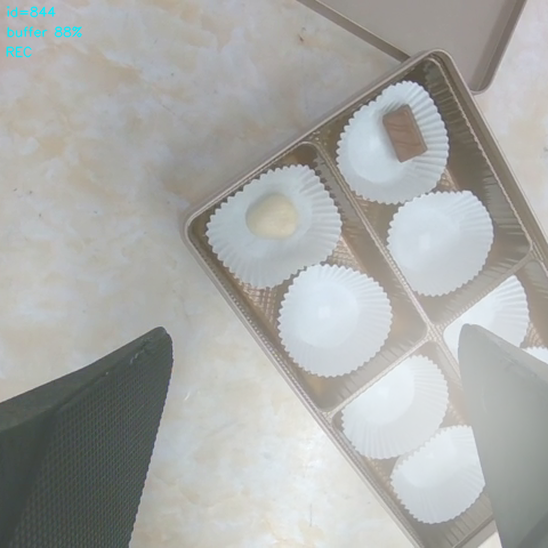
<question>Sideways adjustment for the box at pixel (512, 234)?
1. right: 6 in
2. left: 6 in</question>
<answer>1</answer>
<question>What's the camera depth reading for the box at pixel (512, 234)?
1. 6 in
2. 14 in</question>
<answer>2</answer>
